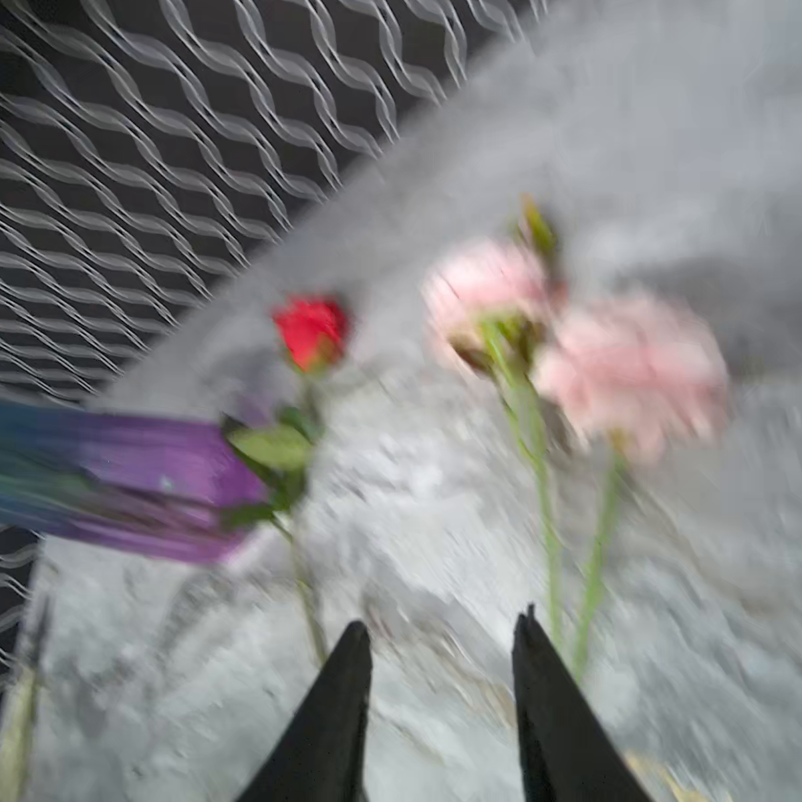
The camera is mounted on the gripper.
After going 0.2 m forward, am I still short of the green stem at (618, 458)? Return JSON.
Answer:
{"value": false}
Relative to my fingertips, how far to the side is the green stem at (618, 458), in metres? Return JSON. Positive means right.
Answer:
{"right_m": 0.089}
